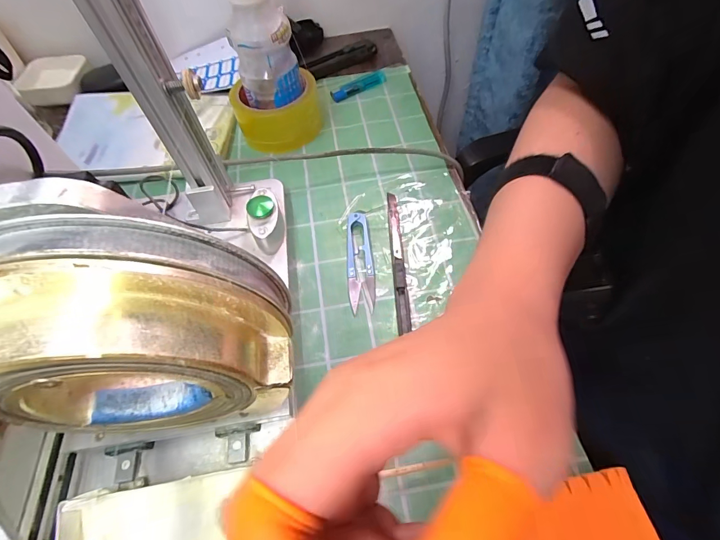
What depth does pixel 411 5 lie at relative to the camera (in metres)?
0.549

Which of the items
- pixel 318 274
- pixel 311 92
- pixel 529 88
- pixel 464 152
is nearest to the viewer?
pixel 318 274

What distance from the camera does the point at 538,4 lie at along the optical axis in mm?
457

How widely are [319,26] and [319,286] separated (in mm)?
432

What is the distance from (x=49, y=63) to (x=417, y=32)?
0.540m

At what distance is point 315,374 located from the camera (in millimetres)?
286

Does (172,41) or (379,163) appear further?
(172,41)

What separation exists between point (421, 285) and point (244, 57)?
0.287 meters

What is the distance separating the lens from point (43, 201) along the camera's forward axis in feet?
0.354

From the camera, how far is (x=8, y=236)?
10.5cm

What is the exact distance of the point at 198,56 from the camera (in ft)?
1.703

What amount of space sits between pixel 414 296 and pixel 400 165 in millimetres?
163

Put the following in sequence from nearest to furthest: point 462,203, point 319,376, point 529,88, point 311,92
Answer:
point 319,376 → point 462,203 → point 311,92 → point 529,88

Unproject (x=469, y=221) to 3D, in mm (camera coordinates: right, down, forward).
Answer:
(108, -48, 358)

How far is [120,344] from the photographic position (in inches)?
4.09

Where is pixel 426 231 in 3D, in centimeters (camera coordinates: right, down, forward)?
(6.4, -3.7, 35.3)

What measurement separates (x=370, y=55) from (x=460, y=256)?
351mm

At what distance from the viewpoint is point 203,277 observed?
0.116m

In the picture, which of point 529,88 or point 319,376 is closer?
point 319,376

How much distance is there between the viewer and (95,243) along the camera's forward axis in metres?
0.107

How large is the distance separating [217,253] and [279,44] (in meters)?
0.315

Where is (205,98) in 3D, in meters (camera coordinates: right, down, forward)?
(-0.200, -0.222, 0.473)
